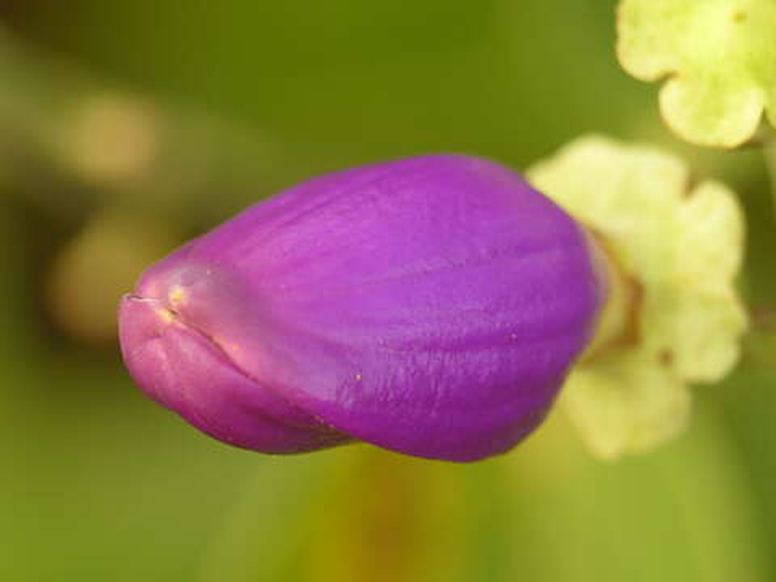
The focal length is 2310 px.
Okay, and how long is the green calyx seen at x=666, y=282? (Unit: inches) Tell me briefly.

In real life, the green calyx seen at x=666, y=282 is about 0.4 inches long.

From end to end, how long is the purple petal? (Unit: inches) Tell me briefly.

Judging from the image, the purple petal is about 0.6 inches long.

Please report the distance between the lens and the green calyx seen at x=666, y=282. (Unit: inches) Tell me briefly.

The green calyx seen at x=666, y=282 lies at roughly 3.2 inches from the camera.

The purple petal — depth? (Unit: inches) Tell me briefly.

The purple petal is at a depth of 2.6 inches.

